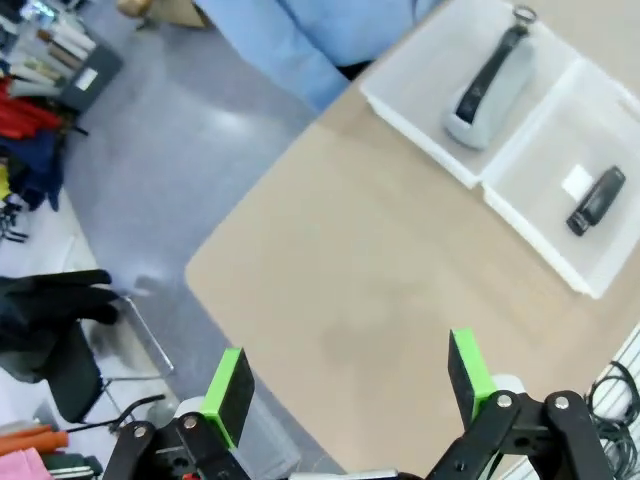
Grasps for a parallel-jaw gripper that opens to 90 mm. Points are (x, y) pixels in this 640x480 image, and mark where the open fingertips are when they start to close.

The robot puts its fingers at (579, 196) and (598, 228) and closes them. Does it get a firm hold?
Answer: Yes

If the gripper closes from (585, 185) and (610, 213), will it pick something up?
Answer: Yes

